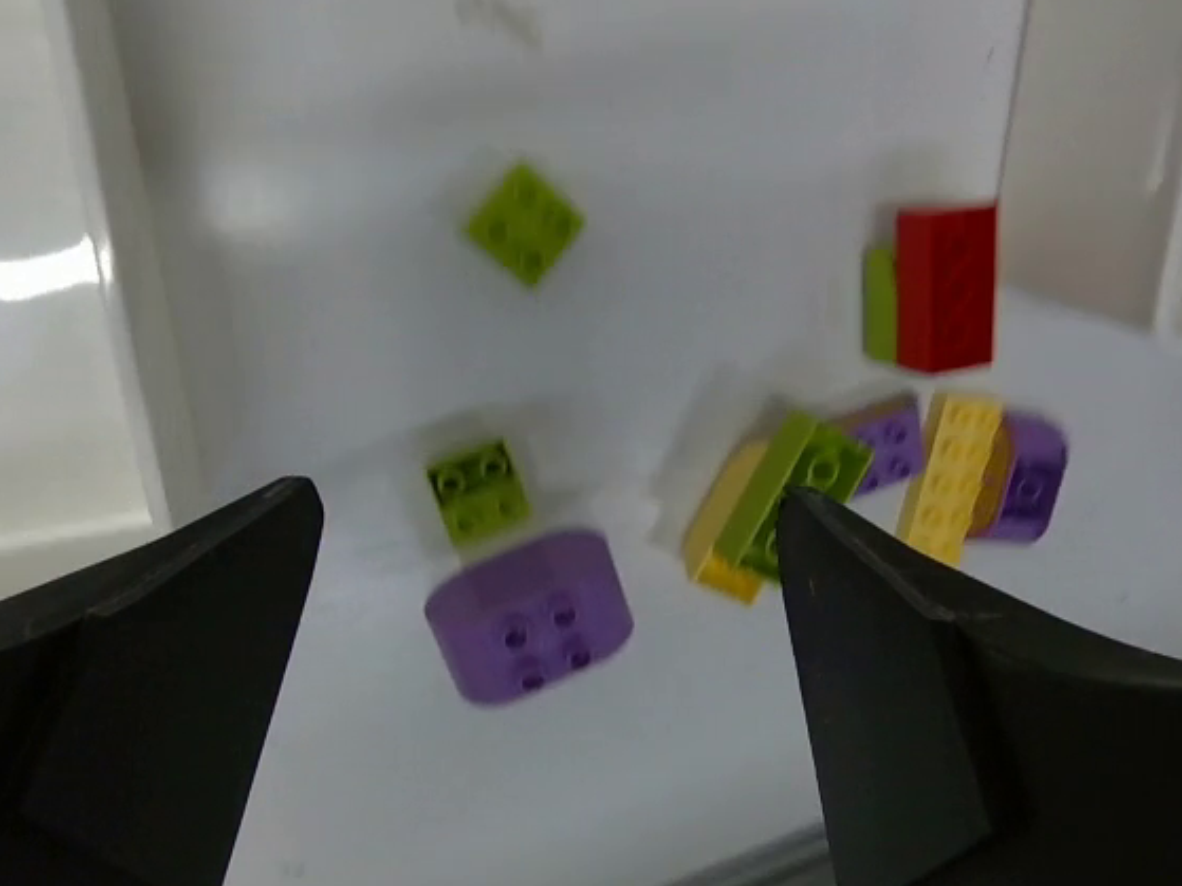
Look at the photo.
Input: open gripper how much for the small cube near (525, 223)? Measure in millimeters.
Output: 30mm.
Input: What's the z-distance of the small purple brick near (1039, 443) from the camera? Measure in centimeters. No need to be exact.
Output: 37cm.
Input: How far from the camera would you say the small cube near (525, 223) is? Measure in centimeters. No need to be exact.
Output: 28cm.
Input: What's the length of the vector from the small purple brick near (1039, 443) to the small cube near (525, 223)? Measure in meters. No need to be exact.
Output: 0.25m.
